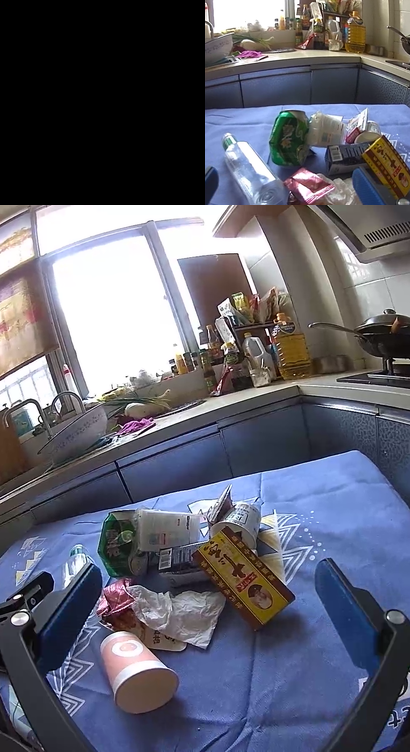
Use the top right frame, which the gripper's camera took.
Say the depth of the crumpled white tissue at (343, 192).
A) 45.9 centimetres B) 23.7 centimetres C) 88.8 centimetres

B

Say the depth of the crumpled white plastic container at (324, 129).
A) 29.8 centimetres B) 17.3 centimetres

A

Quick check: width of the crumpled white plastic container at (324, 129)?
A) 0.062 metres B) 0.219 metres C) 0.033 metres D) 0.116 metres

A

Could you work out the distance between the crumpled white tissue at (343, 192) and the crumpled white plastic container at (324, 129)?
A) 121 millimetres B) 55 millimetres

A

